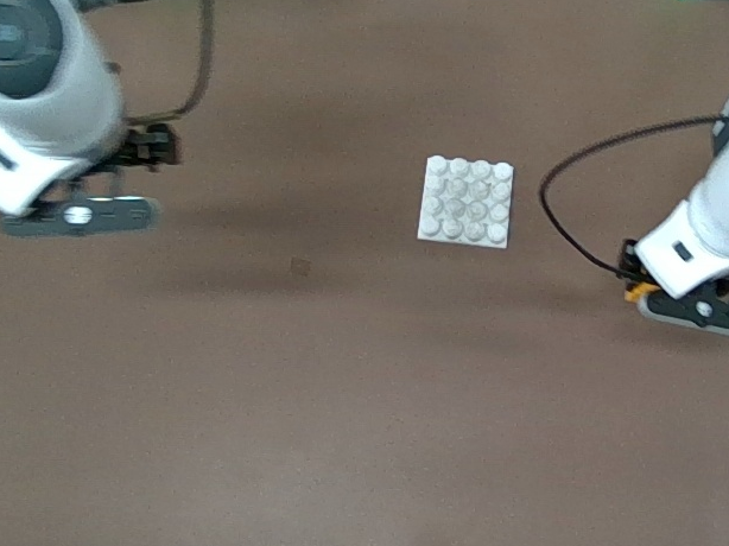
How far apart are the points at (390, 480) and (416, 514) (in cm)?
5.5
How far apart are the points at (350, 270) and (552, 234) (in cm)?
29.7
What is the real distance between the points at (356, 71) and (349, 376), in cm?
48.1
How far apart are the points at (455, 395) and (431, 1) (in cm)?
62.6
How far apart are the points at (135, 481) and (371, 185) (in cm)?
51.9
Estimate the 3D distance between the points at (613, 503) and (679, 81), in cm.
64.4
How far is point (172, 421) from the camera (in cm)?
103.5
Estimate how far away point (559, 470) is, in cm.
101.9
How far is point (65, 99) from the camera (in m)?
0.486
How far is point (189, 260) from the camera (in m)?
1.118
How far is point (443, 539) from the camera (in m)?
0.992
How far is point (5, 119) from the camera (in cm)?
47.9
